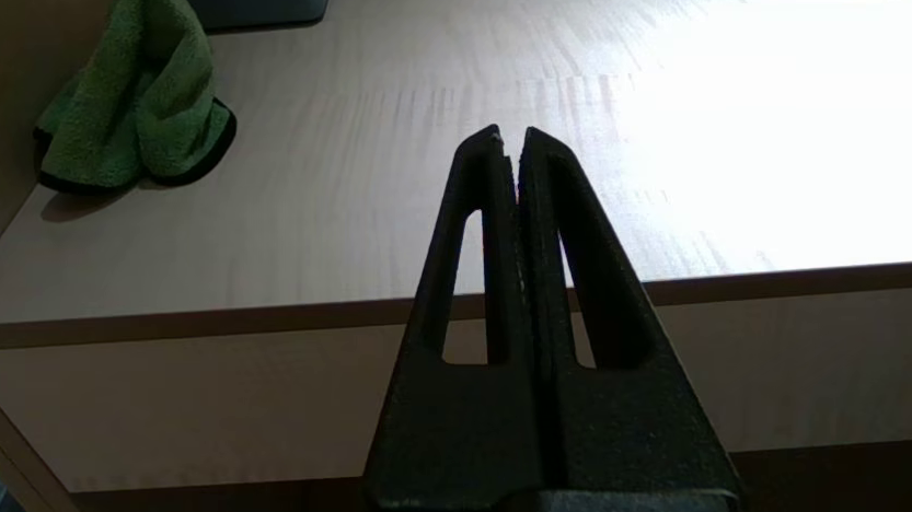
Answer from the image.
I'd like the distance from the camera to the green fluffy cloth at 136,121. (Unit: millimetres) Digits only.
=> 436
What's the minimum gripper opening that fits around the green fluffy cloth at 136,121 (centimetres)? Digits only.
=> 9.6
